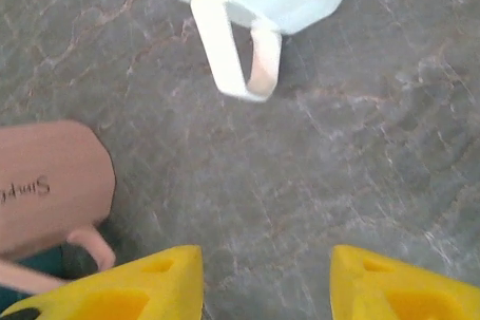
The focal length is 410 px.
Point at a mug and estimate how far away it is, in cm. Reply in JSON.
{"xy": [12, 192], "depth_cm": 21.9}
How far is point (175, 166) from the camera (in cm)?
26.4
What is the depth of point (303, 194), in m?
0.232
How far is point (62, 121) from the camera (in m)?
0.284
